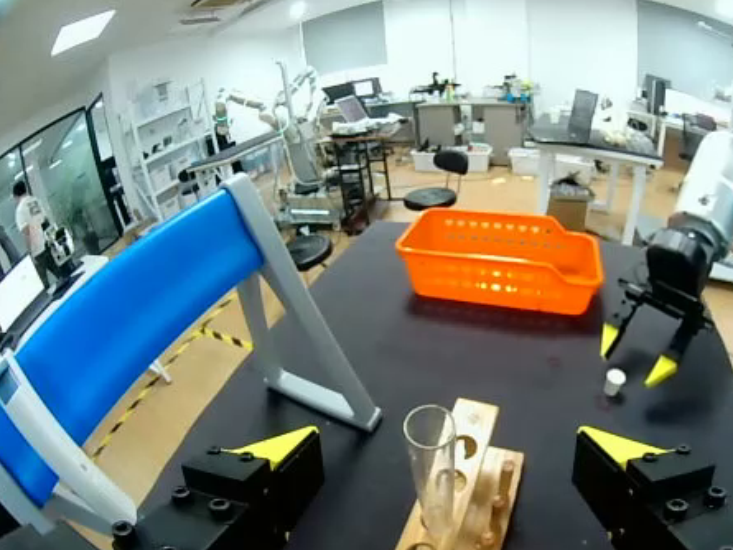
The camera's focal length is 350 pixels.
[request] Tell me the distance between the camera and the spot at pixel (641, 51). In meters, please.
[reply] ~2.97 meters
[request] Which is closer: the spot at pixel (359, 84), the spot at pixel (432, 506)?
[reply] the spot at pixel (432, 506)
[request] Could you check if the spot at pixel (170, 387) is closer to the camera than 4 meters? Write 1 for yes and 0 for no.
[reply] 1
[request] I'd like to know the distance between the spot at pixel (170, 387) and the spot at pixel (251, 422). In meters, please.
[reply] ~1.59 meters
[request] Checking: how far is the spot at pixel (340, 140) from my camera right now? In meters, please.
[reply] ~2.21 meters
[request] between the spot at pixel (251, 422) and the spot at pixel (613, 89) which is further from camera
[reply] the spot at pixel (613, 89)
